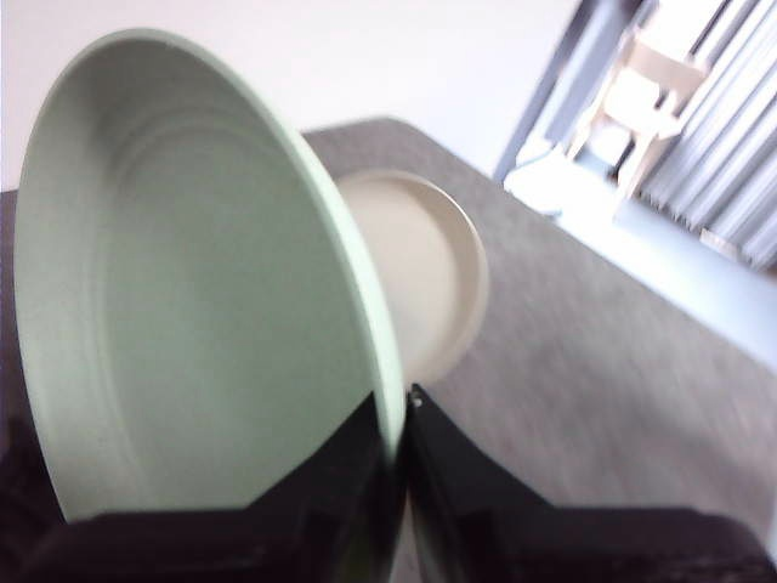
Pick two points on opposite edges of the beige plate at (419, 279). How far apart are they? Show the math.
Physical size ≈ 18.1 cm
Opposite edges: (394, 170), (459, 358)
Apparent size = √((459 - 394)² + (358 - 170)²) = 199 px
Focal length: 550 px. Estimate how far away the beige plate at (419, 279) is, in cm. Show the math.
Depth = focal length · physical size / apparent size = 550 · 18.1 / 199 = 50.0 cm
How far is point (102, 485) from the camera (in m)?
0.21
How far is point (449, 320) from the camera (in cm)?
47.8
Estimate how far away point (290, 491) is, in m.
0.08
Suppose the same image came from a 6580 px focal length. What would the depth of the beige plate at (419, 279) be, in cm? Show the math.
Depth = focal length · physical size / apparent size = 6580 · 18.1 / 199 = 598.5 cm
